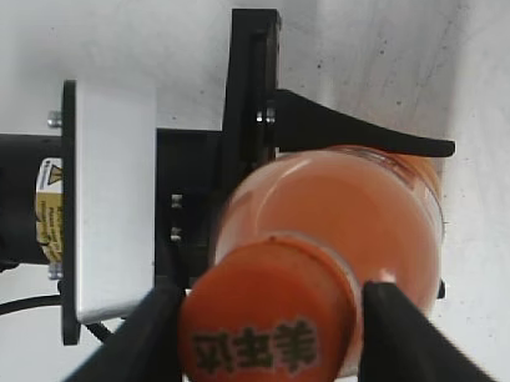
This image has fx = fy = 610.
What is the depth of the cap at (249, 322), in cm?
10.6
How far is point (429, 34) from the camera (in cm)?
31.4
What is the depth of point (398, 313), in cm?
10.2
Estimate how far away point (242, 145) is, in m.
0.233
